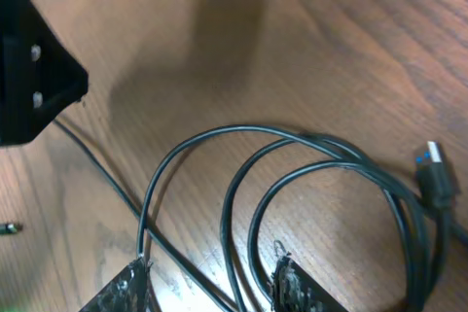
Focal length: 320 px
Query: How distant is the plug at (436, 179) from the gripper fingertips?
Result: 5.5 inches
